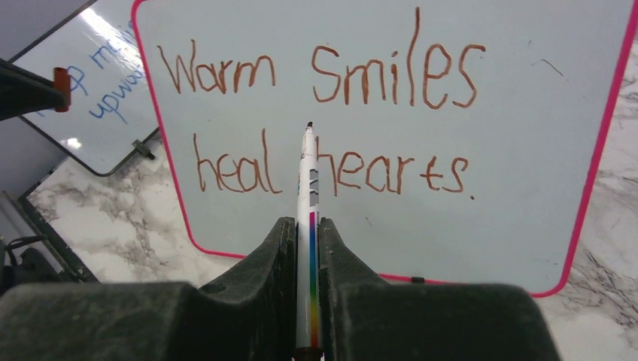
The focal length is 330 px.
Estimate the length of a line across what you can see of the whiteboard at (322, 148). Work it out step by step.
True size ≈ 41.2 cm
Edges: (167, 148), (601, 148)
Size in pixels = 601 − 167 = 434 px
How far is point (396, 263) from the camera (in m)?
0.343
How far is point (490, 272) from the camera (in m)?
0.315
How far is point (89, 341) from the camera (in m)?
0.030
